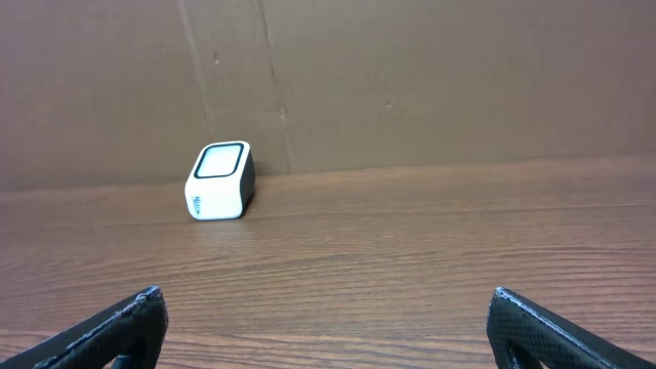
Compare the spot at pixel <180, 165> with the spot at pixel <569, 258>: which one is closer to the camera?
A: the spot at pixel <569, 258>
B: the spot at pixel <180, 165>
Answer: A
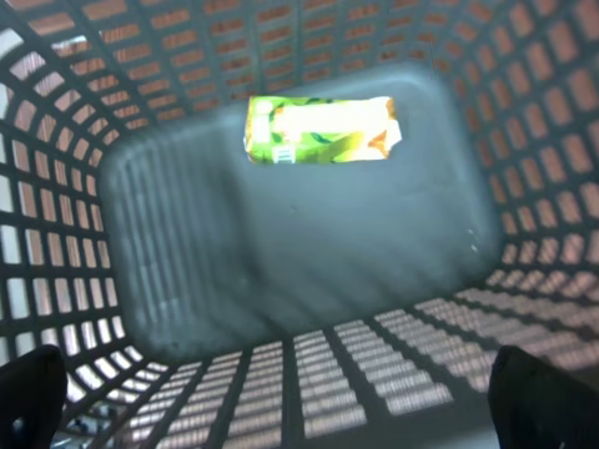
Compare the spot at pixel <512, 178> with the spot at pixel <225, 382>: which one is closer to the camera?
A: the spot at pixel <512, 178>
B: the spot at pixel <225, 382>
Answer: B
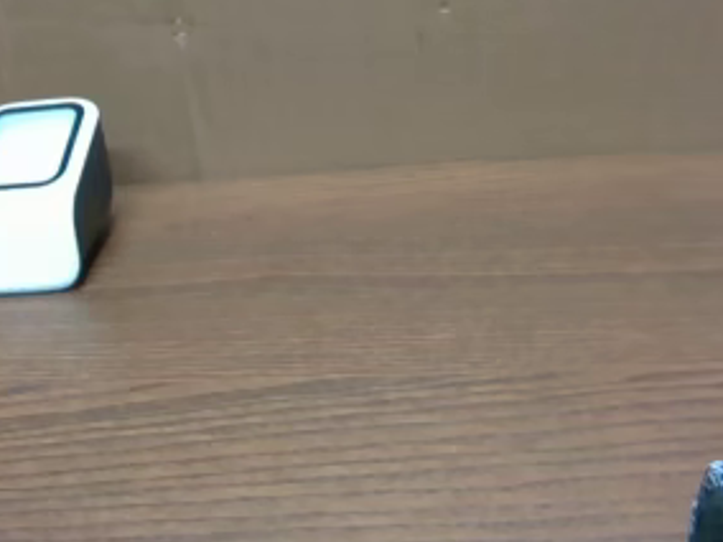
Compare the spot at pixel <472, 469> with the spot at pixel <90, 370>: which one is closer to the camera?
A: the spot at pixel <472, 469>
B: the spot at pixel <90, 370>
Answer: A
